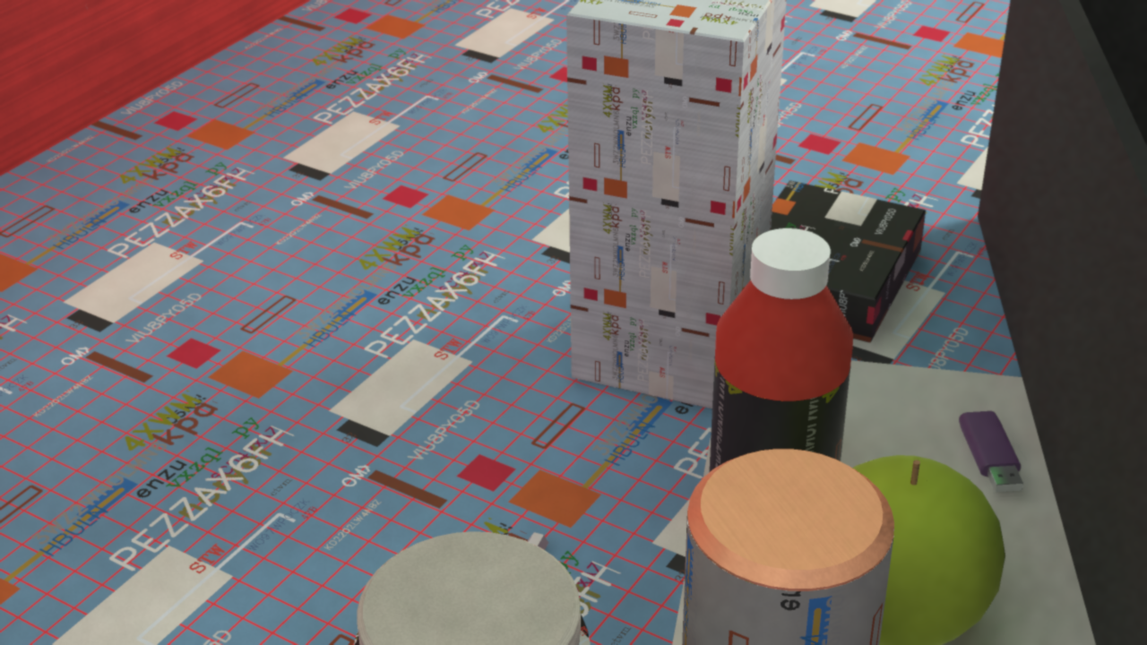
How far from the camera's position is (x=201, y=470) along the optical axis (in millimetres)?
740

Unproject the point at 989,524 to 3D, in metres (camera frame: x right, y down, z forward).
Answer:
(0.155, 0.075, 0.620)

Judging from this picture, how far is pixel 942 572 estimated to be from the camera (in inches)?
23.79

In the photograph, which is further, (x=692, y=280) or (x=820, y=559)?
(x=692, y=280)

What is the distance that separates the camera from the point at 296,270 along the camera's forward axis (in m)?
0.872

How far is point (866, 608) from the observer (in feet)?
1.720

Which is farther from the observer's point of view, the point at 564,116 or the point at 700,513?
the point at 564,116

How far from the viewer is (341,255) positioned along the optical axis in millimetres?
883

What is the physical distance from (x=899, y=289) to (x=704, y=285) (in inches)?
6.26

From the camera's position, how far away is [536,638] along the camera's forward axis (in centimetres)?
51.0

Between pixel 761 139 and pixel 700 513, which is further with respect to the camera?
pixel 761 139

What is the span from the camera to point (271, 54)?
108.1cm

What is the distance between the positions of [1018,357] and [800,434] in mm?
186

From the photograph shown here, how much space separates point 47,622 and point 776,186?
0.466 m

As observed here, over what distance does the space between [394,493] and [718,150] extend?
0.669 ft

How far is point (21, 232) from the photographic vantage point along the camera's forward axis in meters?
0.905

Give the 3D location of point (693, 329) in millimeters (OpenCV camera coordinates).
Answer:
(54, 3, 748)

